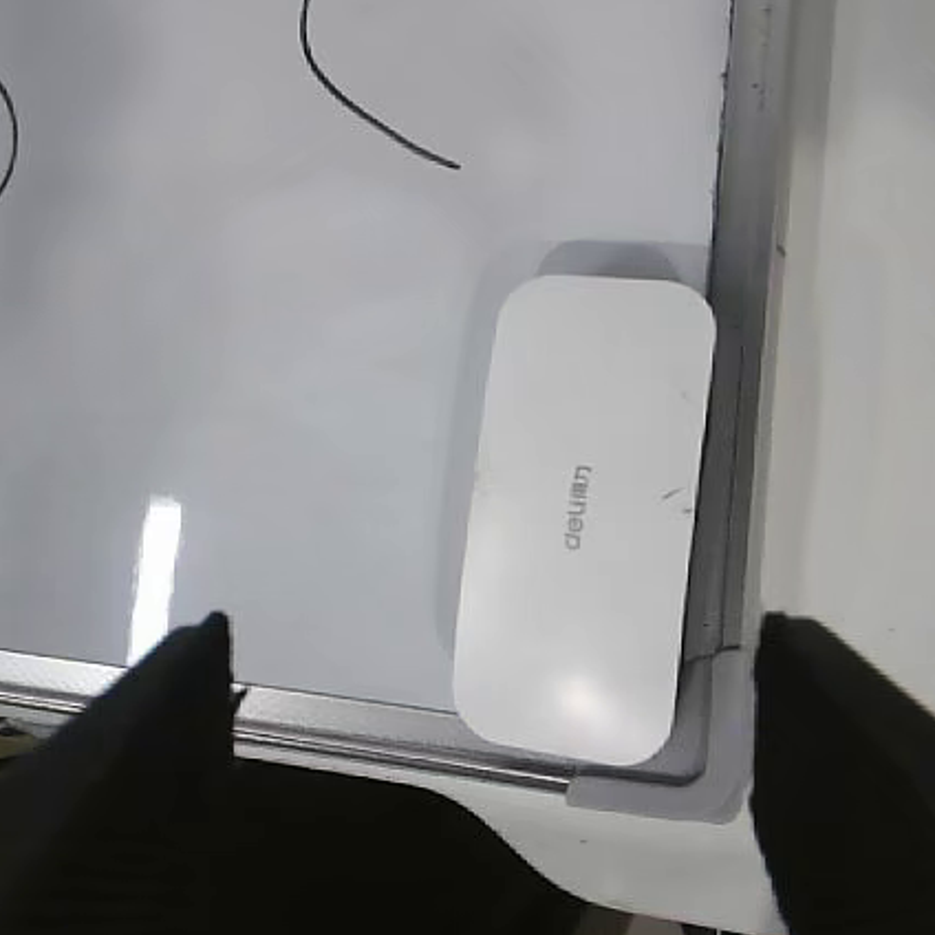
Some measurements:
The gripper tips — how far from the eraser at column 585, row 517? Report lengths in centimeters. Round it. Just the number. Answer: 18
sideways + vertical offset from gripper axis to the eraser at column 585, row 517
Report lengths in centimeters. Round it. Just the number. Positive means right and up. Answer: 3, -6
